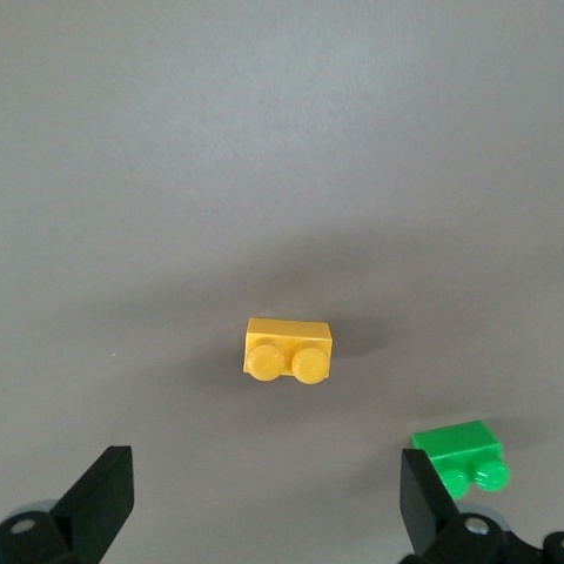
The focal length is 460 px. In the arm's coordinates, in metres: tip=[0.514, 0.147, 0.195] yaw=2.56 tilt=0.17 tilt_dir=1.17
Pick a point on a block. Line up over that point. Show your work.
Block: at (282, 347)
Where the gripper would land: (275, 303)
Offset right in the image ≈ 0.005 m
Offset up in the image ≈ -0.021 m
Image right, in the arm's axes = (cos(yaw), sin(yaw)) = (cos(2.56), sin(2.56)) = (-0.836, 0.549)
Image up, in the arm's axes = (-sin(yaw), cos(yaw)) = (-0.549, -0.836)
Move = offset right · image right + offset up · image up = 0.005 · (-0.836, 0.549) + (-0.021) · (-0.549, -0.836) = (0.007, 0.020) m
New position = tip + move = (0.514, 0.147) + (0.007, 0.020) = (0.521, 0.167) m
Distance to move = √(0.007² + 0.020²) = 0.021 m
Lined up to begin with (within 0.02 m)? 0.021 ≥ 0.02, so no
